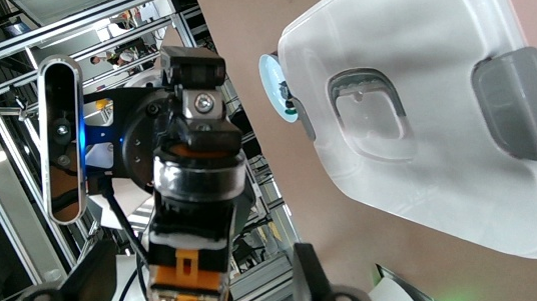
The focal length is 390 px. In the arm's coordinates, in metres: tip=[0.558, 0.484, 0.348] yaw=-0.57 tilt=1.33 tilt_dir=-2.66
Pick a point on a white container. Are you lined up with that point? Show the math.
White container: pixel (382, 60)
Where the gripper would land if lowered straight down: (535, 77)
Gap right in the picture ≈ -0.081 m
Gap up in the picture ≈ -0.087 m (measured in the arm's xy plane; from this camera angle, the point appears above the landing spot)
Picture right, in the arm's axes = (cos(yaw), sin(yaw)) = (cos(-0.57), sin(-0.57)) = (0.842, -0.540)
Picture up, in the arm's axes = (-sin(yaw), cos(yaw)) = (0.540, 0.842)
Move = gap right × picture right + gap up × picture up = -0.081 × (0.842, -0.540) + (-0.087) × (0.540, 0.842) = (-0.115, -0.030) m
Target = tip + move = (0.558, 0.484) + (-0.115, -0.030) = (0.443, 0.454) m
Length of the move = √((-0.115)² + (-0.030)²) = 0.119 m
Lined up (within 0.02 m)? 0.119 ≥ 0.02, so no
